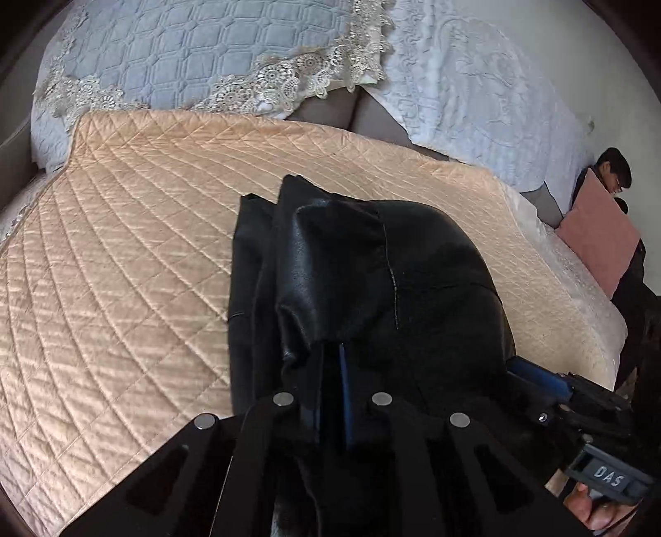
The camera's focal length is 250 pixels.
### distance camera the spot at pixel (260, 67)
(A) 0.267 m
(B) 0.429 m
(A) 0.267 m

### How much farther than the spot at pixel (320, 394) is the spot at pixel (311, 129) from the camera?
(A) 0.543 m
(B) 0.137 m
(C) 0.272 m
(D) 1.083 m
(C) 0.272 m

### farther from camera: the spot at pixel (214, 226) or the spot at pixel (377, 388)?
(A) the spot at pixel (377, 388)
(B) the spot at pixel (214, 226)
(B) the spot at pixel (214, 226)

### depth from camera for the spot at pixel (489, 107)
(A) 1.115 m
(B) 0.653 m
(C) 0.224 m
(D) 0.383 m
(D) 0.383 m

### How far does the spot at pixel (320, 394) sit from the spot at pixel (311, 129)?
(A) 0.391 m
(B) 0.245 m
(A) 0.391 m

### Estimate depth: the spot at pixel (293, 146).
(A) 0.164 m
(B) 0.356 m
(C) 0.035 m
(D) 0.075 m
(B) 0.356 m

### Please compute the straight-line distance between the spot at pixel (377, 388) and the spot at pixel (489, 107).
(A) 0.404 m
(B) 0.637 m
(B) 0.637 m

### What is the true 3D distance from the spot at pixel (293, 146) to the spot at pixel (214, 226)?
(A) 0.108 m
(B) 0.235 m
(B) 0.235 m

